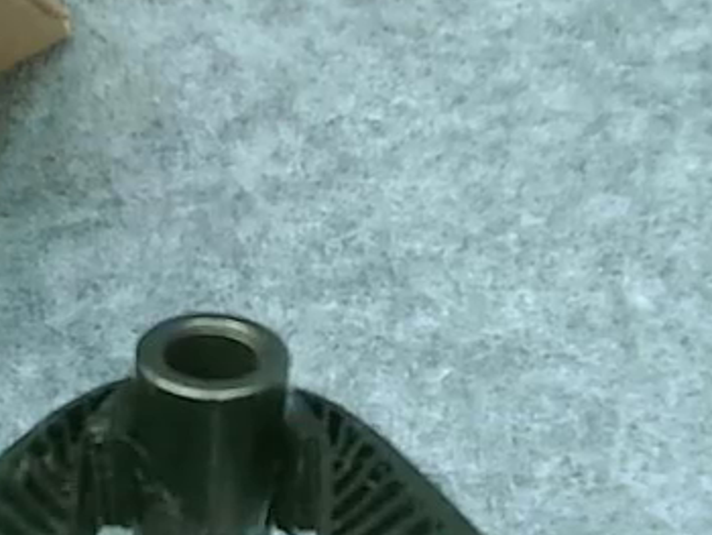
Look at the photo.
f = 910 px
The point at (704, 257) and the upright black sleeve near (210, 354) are four inches apart.
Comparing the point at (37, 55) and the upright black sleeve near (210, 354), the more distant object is the point at (37, 55).
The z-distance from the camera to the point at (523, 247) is seven inches.
